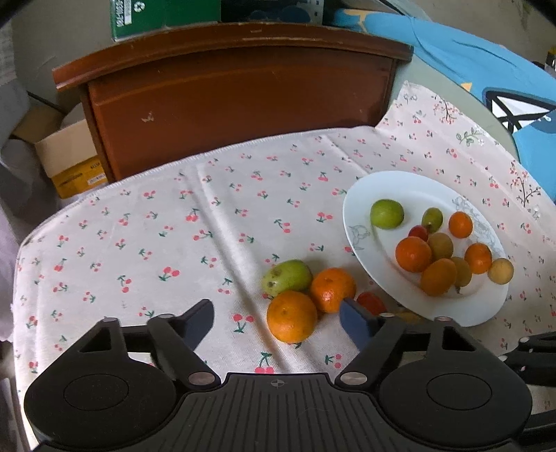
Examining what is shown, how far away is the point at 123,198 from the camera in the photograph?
0.829 ft

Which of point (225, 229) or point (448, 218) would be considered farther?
point (448, 218)

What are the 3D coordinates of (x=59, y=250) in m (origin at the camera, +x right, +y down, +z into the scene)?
(-0.232, 0.011, 0.202)

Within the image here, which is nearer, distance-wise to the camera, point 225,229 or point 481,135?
point 225,229

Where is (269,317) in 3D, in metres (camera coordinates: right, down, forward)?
(-0.006, 0.050, 0.163)

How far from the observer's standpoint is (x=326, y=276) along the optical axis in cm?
17.9

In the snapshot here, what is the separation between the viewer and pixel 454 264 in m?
0.18

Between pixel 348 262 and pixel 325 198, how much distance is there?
0.08 meters

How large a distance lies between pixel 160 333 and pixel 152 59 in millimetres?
252

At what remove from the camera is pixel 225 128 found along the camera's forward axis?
302mm

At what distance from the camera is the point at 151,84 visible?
217 mm

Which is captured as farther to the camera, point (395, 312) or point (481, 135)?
point (481, 135)

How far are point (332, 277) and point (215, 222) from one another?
12.2cm

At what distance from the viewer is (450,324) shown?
0.08 metres

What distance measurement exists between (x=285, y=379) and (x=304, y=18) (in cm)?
57.2

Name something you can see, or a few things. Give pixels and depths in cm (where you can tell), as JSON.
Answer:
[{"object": "green pear-shaped fruit", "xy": [286, 278], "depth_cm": 17.9}, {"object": "red tomato", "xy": [370, 302]}, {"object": "brown wooden cabinet", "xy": [243, 104], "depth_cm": 28.7}, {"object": "cardboard box", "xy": [66, 156], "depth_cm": 30.4}]

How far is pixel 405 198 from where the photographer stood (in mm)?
275

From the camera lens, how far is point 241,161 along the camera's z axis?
303mm
